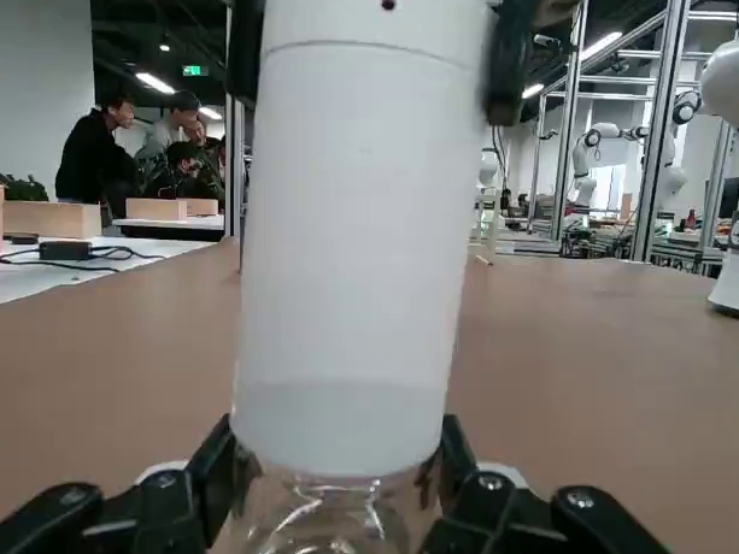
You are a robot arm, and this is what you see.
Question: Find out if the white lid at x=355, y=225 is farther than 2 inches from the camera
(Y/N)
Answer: Y.

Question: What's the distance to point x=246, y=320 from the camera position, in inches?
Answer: 4.7 inches.

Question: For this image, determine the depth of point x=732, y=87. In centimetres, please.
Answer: 64.3 centimetres.

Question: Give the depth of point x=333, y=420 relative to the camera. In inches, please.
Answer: 4.4 inches.

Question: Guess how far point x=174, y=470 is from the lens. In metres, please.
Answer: 0.107 metres.

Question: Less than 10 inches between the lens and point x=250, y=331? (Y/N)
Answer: Y.

